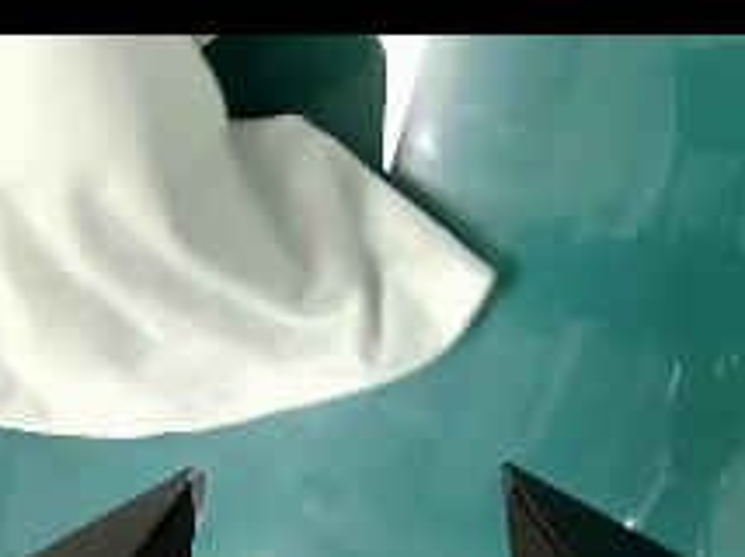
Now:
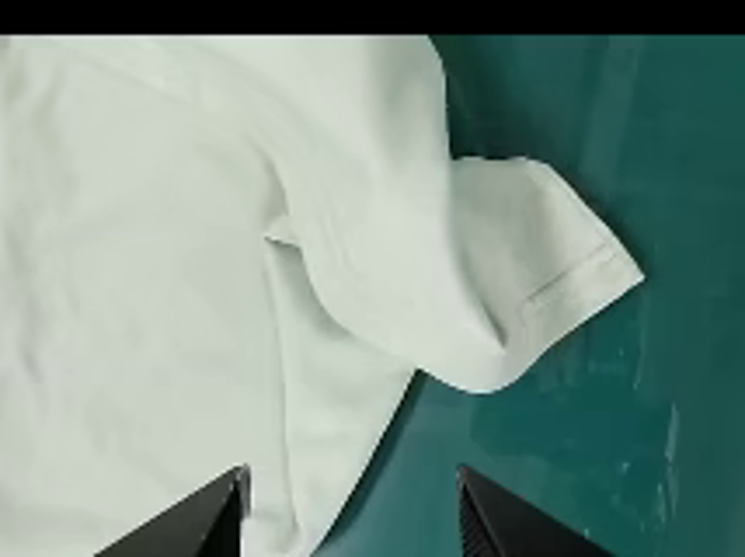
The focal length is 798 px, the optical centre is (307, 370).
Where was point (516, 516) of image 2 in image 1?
on the gripper
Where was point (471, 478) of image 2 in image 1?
on the gripper
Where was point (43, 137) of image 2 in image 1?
out of view
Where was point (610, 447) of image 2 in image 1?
out of view
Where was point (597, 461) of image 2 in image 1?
out of view
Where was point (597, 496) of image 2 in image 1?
out of view
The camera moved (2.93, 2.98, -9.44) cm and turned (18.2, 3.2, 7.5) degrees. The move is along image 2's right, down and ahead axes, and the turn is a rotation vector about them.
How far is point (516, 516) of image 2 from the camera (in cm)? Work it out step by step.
Same point in image 1: it moves with the camera, so can't triangulate
Estimated depth: about 13.5 cm
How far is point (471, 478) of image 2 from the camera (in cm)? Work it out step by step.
Same point in image 1: it moves with the camera, so can't triangulate
Estimated depth: about 15.6 cm
